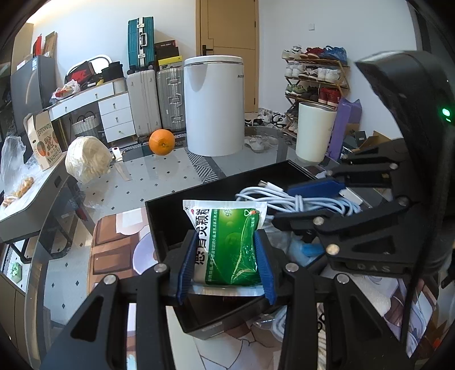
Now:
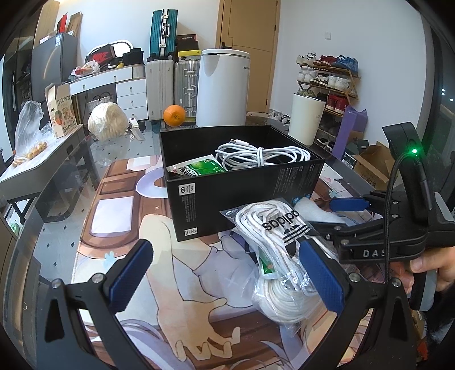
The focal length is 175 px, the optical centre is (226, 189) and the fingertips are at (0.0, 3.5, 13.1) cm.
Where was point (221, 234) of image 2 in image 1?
[250, 322]
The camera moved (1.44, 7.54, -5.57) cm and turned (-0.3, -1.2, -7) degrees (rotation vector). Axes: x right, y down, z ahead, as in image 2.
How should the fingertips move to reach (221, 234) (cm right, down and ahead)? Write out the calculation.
In image 1: (250, 322)
Lens distortion: too large to triangulate
Depth: about 18.0 cm
Right of the camera: about -0.6 cm
Down from the camera: about 4.8 cm
Offset = (right, down, depth) - fingertips = (-0.6, 4.8, 18.0) - (0.0, 3.5, 13.1) = (-0.6, 1.3, 4.9) cm
If I closed now, would that point be between the fingertips? no
